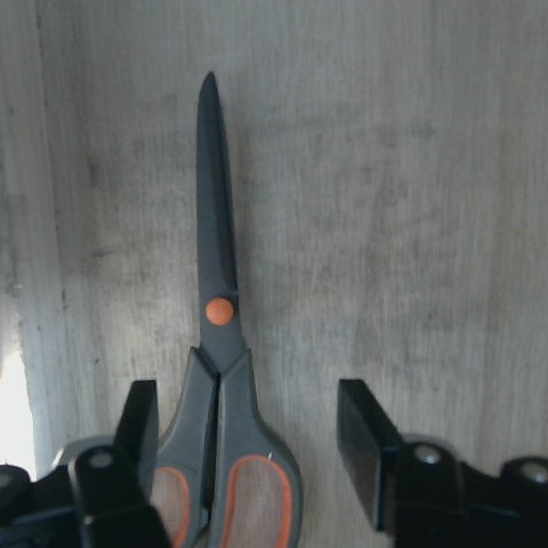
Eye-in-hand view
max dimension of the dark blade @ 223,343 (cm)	9.6
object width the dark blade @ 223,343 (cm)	1.2
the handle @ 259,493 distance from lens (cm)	19.2
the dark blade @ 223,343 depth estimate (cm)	18.4
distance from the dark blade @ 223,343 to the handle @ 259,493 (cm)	5.8
